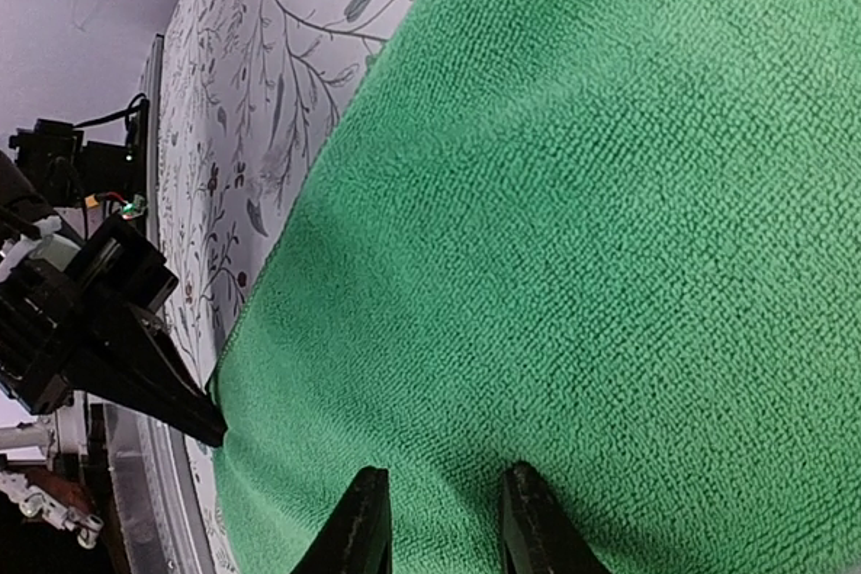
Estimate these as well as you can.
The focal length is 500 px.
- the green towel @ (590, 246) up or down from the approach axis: up
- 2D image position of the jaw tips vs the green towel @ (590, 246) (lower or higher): lower
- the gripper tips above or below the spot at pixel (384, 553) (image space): above
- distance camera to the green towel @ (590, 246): 8.1 cm
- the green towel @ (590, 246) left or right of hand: right
